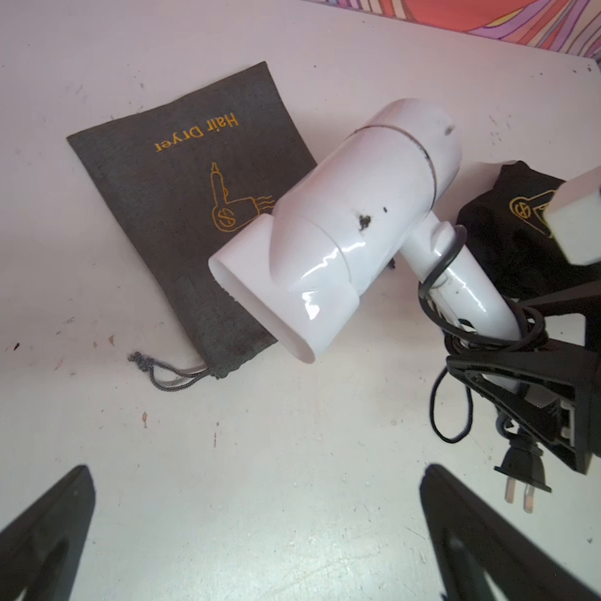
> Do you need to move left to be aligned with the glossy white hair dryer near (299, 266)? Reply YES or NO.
NO
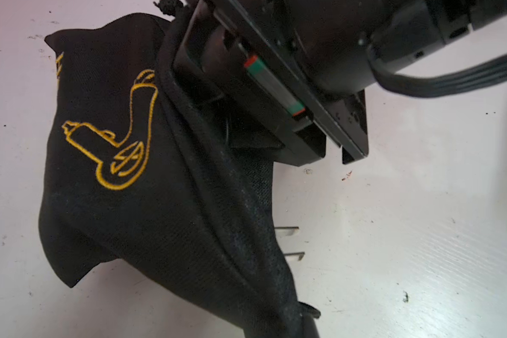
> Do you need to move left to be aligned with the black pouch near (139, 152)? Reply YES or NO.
YES
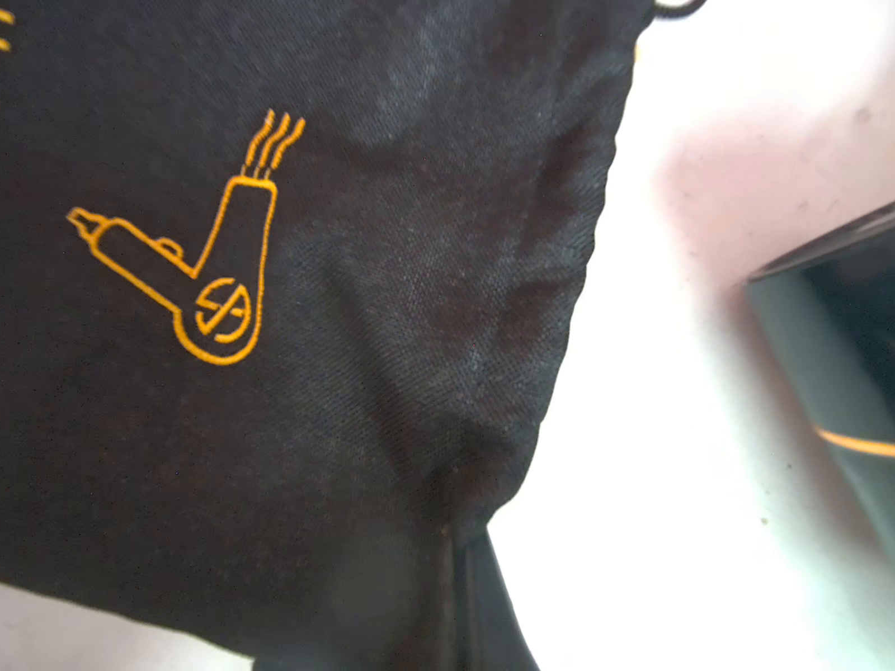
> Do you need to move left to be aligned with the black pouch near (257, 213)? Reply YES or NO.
YES
